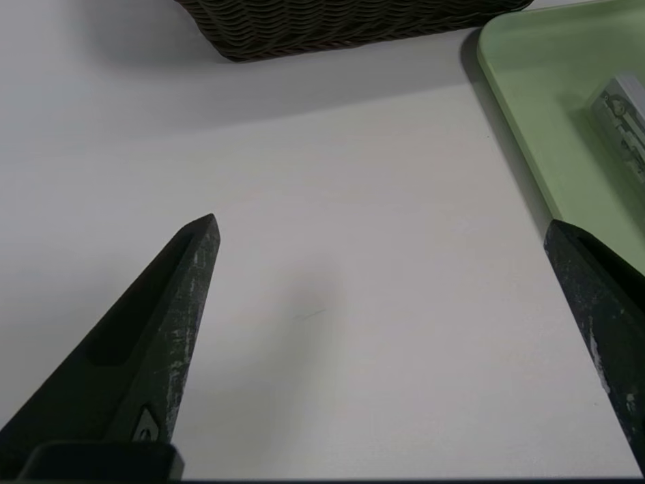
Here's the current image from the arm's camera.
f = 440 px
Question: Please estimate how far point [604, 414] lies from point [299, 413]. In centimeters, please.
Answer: 15.2

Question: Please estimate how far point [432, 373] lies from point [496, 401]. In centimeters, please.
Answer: 3.4

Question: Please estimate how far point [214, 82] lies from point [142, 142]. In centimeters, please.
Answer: 6.2

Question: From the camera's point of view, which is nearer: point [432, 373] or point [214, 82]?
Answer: point [432, 373]

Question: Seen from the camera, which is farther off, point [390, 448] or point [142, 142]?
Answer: point [142, 142]

